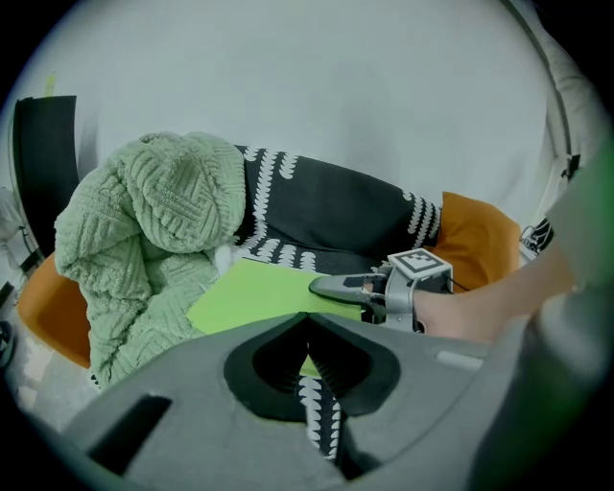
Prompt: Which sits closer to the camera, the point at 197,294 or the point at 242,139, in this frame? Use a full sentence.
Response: Of the point at 197,294 and the point at 242,139, the one in front from the camera's view is the point at 197,294.

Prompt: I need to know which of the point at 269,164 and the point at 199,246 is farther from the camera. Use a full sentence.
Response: Of the point at 269,164 and the point at 199,246, the more remote from the camera is the point at 269,164.

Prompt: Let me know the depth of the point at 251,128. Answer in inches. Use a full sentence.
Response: The point at 251,128 sits 15.9 inches from the camera.

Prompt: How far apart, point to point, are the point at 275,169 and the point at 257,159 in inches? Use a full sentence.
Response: The 3D distance between the point at 275,169 and the point at 257,159 comes to 2.8 inches.

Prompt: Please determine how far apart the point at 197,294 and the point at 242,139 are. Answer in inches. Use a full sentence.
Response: The segment joining the point at 197,294 and the point at 242,139 has a length of 19.9 inches.

